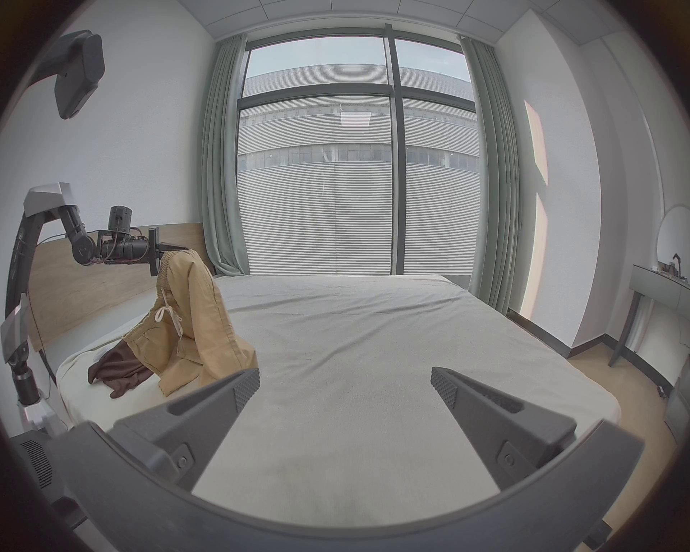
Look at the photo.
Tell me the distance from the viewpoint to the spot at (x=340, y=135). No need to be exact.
135cm
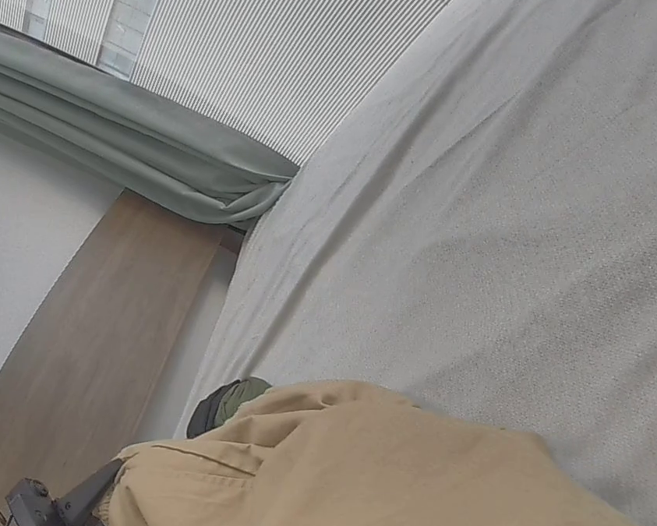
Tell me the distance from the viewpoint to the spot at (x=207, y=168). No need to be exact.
130cm
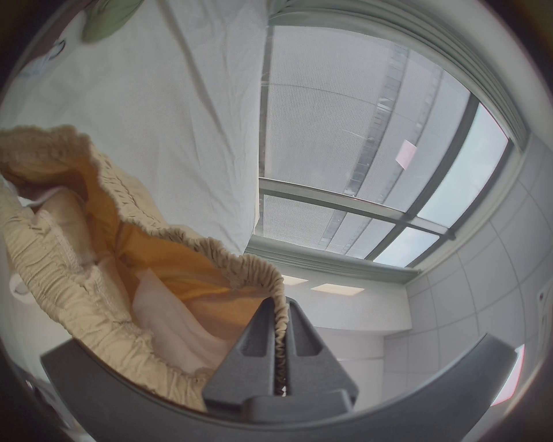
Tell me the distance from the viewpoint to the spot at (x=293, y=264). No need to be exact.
203cm
